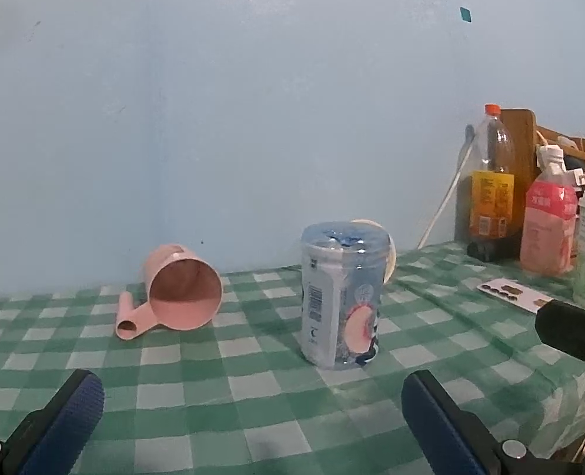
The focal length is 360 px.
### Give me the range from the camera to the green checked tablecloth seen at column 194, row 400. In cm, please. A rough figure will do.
23 cm

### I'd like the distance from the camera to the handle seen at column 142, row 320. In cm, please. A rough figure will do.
31 cm

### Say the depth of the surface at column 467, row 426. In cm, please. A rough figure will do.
7 cm

